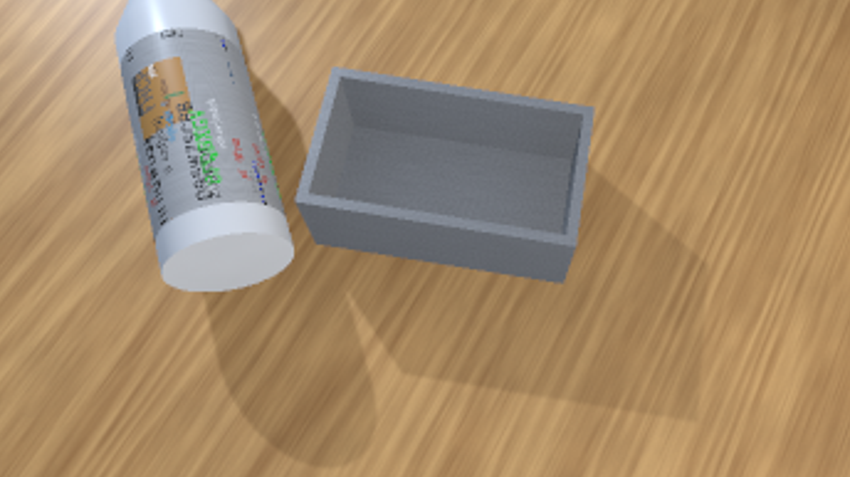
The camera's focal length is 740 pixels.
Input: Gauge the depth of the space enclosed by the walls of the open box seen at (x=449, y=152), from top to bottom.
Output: Approximately 4 cm
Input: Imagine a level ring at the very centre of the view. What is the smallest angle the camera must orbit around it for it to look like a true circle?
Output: Approximately 24 degrees
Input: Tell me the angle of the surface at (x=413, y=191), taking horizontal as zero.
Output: Approximately 0 degrees
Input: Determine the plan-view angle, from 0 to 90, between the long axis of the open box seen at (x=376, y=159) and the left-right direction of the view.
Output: Approximately 11 degrees
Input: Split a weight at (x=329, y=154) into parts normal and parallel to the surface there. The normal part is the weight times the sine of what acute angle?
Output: Approximately 2 degrees
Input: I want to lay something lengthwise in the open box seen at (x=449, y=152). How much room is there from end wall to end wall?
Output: Approximately 11 cm
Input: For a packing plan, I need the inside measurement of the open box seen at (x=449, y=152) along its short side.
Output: Approximately 6 cm
